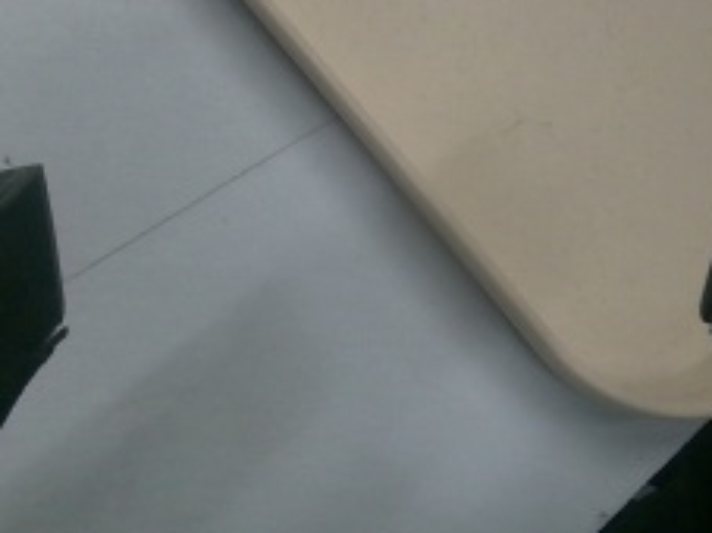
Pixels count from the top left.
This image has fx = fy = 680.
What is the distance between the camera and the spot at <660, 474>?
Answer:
15.4 centimetres
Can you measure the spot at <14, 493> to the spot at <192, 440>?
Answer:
3.5 centimetres
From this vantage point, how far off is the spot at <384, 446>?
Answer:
14.4 centimetres
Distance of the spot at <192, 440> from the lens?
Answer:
13.9 centimetres
